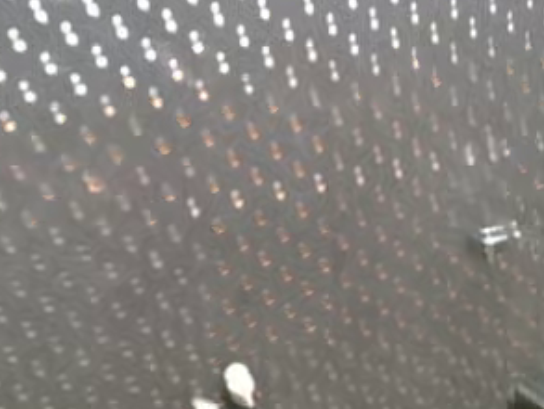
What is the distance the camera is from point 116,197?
0.32 meters

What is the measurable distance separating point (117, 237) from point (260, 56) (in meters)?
0.13

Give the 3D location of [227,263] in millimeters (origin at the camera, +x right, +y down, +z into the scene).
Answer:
(-27, 34, 355)

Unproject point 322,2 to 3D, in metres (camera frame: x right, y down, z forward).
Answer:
(0.026, -0.109, 0.331)

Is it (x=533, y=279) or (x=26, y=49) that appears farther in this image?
(x=533, y=279)

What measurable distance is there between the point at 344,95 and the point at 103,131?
138 millimetres

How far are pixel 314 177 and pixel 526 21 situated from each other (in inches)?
6.27

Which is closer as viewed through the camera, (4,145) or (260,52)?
(4,145)

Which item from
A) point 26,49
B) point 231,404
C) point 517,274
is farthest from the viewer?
point 517,274

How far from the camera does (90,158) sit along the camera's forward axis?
1.014 feet

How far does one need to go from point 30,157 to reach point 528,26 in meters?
0.30

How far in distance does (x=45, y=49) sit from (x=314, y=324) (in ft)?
0.76

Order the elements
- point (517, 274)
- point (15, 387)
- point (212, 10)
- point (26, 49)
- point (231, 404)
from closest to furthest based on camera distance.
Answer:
point (26, 49)
point (212, 10)
point (15, 387)
point (231, 404)
point (517, 274)

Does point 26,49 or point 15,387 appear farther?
point 15,387

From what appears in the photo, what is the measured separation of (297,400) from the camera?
0.40m

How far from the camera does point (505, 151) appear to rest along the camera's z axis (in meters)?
0.40

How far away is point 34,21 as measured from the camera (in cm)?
28.0

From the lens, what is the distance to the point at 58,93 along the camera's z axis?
0.965 feet

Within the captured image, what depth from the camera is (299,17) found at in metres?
0.33

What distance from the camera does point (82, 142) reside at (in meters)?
0.30

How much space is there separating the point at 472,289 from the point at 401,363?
69 mm

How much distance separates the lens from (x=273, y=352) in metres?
0.39

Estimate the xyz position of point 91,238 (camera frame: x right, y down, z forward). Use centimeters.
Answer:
(-9.9, 1.9, 32.2)
